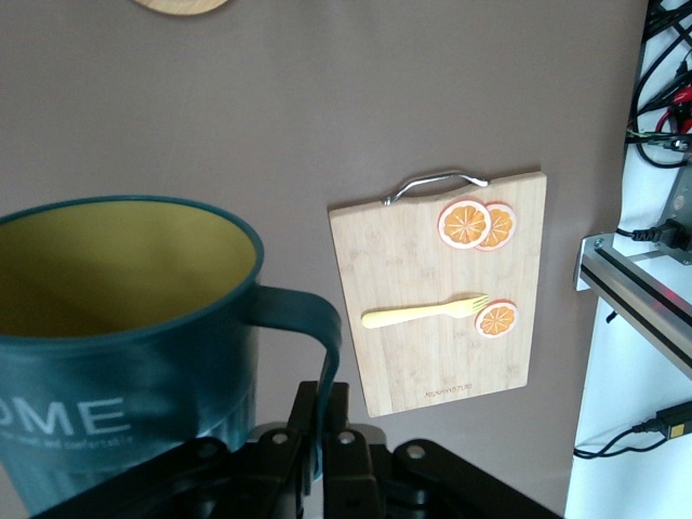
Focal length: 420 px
Tell me whether the handle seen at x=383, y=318 has to head closer to the camera or farther from the camera to reach the dark teal cup. Closer.
Would a person carrying the handle over to the dark teal cup have to move it toward the right or the left side of the photo? Left.
To put the dark teal cup where the cutting board seen at x=428, y=361 is, should it go right or left in the photo? Right.
Fingers open to 40 centimeters. Is the cutting board seen at x=428, y=361 narrow enough for them? Yep.
Does the cutting board seen at x=428, y=361 have to move farther from or closer to the camera to get to the dark teal cup? Closer.
